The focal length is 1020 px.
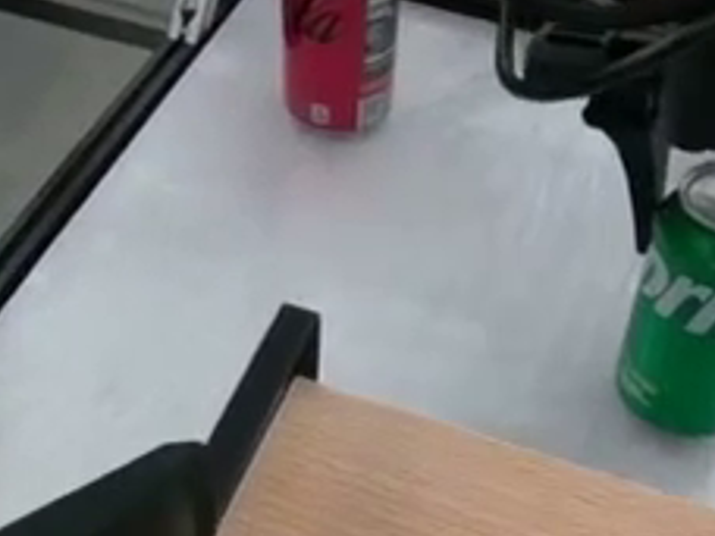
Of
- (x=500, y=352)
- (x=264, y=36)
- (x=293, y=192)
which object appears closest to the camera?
(x=500, y=352)

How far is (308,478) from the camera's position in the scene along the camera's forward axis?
11.34 inches

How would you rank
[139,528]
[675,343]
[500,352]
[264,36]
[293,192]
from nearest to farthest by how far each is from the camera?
[139,528], [675,343], [500,352], [293,192], [264,36]

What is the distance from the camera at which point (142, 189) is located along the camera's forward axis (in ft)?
1.911

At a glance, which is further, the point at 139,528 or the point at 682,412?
the point at 682,412

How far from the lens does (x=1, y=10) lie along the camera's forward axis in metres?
2.143

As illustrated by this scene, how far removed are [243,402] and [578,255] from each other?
0.318 m

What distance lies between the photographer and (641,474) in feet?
1.517

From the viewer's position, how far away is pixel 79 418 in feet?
1.564

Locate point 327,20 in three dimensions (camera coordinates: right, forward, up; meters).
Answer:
(-0.014, 0.558, 0.132)

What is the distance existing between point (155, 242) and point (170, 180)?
51 mm

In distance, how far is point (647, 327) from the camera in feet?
1.457

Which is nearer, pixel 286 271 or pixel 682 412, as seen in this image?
pixel 682 412

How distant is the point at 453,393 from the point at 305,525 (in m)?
0.224

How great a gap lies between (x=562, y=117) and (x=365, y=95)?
13.7cm

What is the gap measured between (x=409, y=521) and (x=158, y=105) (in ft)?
1.378

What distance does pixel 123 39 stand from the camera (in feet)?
6.877

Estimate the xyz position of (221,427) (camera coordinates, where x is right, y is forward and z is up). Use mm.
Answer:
(-37, 287, -45)

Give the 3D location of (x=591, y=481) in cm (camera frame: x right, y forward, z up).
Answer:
(6.9, 29.1, -6.3)

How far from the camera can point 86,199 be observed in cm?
58.1

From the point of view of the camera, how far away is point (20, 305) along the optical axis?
52.1 centimetres

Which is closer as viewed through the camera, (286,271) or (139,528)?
(139,528)

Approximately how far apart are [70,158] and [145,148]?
41 millimetres
